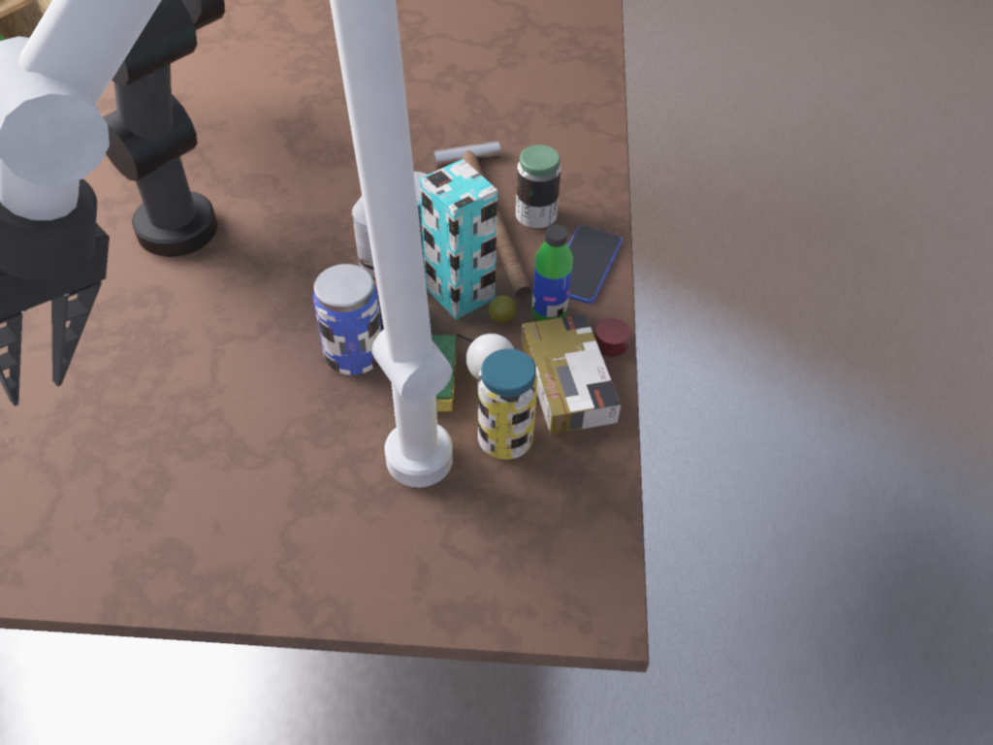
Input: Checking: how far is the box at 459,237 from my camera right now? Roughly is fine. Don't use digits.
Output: one hundred twenty-five centimetres
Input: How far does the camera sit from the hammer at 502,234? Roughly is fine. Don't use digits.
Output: one hundred forty-four centimetres
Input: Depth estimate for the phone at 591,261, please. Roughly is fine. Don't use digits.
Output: one hundred forty-four centimetres
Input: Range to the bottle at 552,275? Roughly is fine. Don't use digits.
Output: one hundred twenty-nine centimetres
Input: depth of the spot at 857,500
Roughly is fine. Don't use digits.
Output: two hundred twenty-two centimetres
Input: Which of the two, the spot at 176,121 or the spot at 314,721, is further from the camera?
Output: the spot at 314,721
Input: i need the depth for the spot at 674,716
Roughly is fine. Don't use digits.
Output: one hundred eighty-nine centimetres
